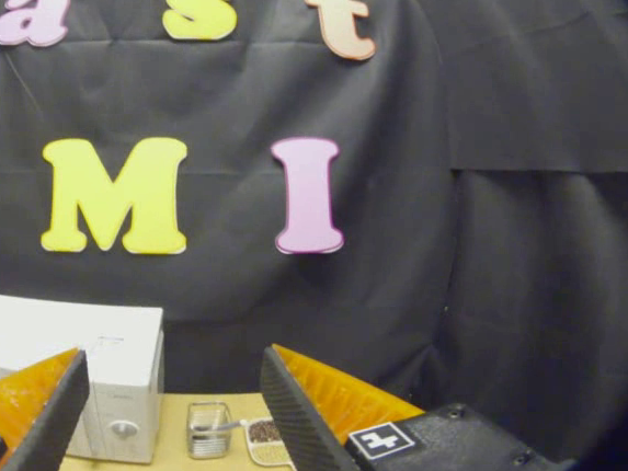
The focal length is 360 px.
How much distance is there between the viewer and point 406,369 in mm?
1063

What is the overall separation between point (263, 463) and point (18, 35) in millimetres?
1261

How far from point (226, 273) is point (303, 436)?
0.786m

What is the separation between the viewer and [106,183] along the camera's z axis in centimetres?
73.1

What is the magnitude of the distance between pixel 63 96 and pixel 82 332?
2.135 ft

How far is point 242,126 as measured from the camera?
83.0cm

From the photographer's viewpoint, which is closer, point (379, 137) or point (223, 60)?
point (223, 60)

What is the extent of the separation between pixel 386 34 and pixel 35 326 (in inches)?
49.75

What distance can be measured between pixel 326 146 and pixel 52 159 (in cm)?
69.6

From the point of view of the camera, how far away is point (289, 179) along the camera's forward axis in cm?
87.6

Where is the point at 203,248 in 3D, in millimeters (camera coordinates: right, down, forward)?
(-267, 36, 822)

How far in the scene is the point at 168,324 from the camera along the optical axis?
819mm

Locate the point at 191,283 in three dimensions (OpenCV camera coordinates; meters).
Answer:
(-0.297, 0.136, 0.822)

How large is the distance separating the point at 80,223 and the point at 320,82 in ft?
2.491

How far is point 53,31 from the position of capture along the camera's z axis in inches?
22.74

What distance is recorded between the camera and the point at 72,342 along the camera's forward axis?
45.6 centimetres

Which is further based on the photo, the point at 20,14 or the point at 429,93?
the point at 429,93

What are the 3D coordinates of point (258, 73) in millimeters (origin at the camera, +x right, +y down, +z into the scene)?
(-111, -472, 825)

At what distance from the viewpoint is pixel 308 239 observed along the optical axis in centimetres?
90.7

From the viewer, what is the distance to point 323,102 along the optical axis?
89.0cm

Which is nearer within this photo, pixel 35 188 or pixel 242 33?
pixel 35 188
